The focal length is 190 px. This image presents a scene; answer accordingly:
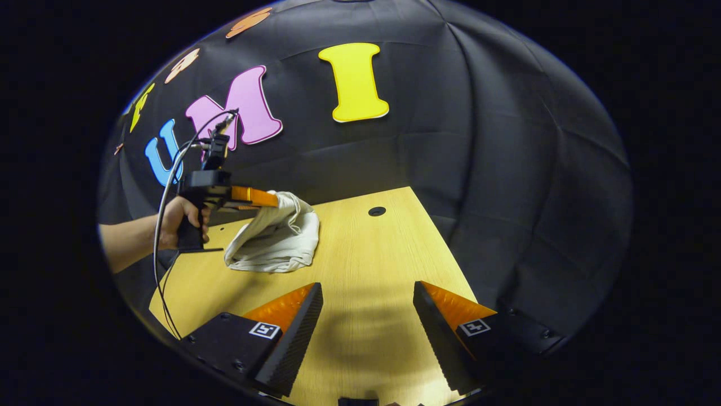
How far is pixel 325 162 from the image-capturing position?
0.56m

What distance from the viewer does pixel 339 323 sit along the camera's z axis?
0.25 metres

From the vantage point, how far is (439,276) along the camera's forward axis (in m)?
0.29

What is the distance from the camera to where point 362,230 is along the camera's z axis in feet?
1.59

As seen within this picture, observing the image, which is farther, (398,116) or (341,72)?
(398,116)

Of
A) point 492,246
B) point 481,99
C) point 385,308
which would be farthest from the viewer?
point 492,246

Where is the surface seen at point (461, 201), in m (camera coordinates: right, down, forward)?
(0.375, -0.027, 0.602)

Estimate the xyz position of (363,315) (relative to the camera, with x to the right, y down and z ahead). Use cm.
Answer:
(0.3, 20.7, 25.4)

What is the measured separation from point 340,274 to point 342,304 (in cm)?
8.1

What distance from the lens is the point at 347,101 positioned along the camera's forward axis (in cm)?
43.0

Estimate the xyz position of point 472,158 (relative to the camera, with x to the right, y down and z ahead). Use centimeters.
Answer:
(37.0, -18.4, 50.0)

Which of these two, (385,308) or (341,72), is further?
(341,72)

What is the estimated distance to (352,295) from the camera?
0.30 meters

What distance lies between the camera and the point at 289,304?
10.5 centimetres

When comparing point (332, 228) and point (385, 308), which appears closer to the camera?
point (385, 308)

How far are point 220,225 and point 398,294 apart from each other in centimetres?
92.4

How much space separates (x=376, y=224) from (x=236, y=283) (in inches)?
17.65

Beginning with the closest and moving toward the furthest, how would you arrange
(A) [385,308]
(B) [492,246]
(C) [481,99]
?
(A) [385,308] → (C) [481,99] → (B) [492,246]

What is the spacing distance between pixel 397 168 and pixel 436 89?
0.34 meters

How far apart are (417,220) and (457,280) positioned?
22.6cm

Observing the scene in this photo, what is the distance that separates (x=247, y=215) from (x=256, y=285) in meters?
0.47

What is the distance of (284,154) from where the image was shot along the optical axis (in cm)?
52.3

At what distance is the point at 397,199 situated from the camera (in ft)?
1.94
